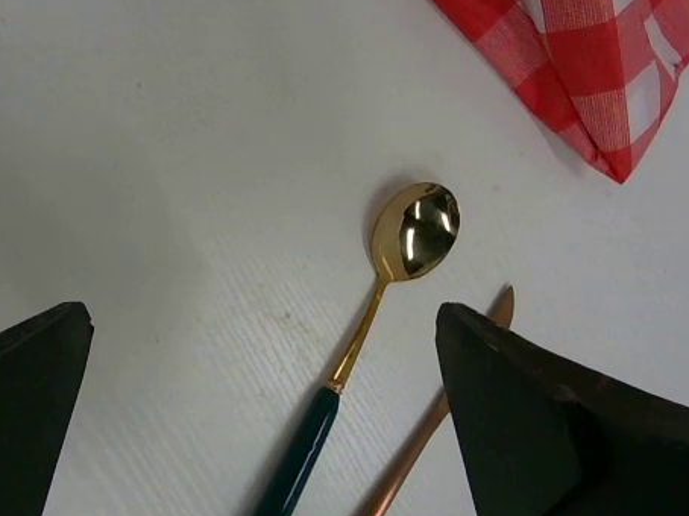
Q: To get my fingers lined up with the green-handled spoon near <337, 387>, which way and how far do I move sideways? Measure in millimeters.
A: Roughly 25 mm right.
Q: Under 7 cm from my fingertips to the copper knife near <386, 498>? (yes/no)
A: no
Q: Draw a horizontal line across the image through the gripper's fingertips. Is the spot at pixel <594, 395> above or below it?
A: The spot at pixel <594, 395> appears below the gripper's fingertips in the image.
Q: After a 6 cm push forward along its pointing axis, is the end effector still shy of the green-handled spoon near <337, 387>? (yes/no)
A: no
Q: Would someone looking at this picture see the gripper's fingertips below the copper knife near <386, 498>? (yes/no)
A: No.
